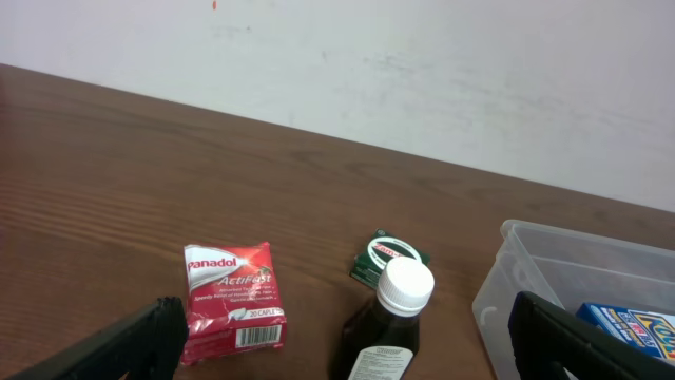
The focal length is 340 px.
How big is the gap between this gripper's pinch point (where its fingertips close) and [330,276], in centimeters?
24.6

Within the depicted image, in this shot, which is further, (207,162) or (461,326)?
(207,162)

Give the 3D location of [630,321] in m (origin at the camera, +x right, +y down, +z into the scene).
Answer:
(0.276, 0.124, 0.323)

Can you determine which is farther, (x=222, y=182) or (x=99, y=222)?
(x=222, y=182)

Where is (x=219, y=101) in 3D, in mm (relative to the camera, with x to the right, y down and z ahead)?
(-207, -152, 584)

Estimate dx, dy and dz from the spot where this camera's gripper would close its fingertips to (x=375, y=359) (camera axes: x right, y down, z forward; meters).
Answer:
(0.023, 0.072, 0.120)

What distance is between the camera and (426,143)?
0.616 meters

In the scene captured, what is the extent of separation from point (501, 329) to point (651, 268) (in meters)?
0.166

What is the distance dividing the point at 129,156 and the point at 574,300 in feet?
1.731

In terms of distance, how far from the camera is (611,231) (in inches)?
21.79

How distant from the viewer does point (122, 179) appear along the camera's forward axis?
385 millimetres

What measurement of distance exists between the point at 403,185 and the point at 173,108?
1.308 ft

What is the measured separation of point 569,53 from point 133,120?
67.5cm

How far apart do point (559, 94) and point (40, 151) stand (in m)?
0.743

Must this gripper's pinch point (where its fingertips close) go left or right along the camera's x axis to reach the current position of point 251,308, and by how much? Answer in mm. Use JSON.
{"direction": "left", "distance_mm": 62}

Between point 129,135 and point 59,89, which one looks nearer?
point 129,135

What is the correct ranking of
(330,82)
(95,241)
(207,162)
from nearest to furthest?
1. (95,241)
2. (207,162)
3. (330,82)

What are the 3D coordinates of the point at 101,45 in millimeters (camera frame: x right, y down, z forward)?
(-382, -232, 541)

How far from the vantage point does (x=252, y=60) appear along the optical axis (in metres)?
0.549

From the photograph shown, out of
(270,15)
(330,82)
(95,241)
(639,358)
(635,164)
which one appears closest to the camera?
(639,358)

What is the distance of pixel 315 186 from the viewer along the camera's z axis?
0.464 metres

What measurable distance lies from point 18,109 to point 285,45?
1.231 ft

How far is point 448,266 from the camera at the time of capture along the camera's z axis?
390 mm

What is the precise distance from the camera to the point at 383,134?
1.999 ft

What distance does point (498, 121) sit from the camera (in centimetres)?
59.3

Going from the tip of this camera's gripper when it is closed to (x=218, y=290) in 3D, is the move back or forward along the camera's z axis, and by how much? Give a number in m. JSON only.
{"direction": "forward", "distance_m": 0.152}

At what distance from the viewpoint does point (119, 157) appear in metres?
0.418
